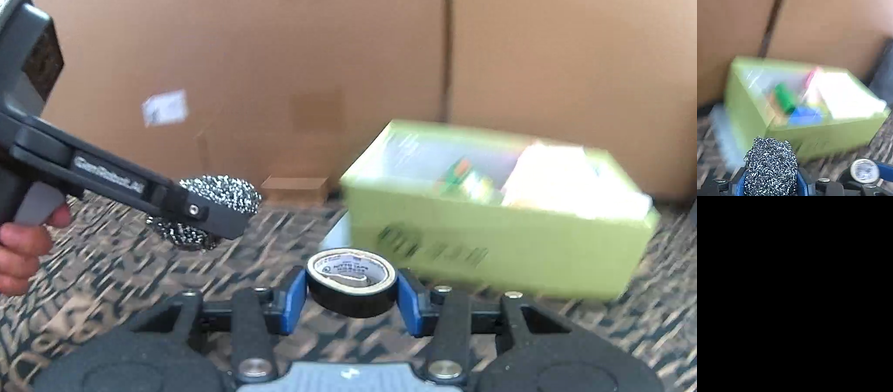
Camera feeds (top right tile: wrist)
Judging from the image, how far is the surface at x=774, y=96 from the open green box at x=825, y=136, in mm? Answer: 133 mm
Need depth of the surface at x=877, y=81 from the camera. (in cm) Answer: 73.7 cm
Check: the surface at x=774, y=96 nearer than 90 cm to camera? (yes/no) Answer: yes
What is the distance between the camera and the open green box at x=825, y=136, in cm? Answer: 31.6 cm
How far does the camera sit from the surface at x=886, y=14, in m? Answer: 0.625 m
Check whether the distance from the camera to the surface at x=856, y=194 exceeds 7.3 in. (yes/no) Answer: no
